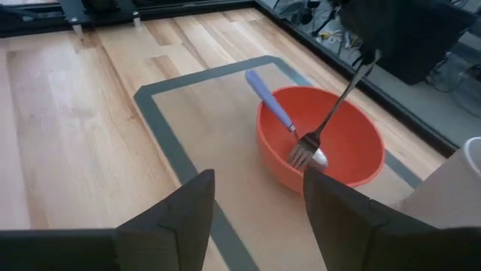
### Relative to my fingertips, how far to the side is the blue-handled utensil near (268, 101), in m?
0.026 to the right

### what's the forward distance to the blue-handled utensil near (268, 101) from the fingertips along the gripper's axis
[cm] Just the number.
20.1

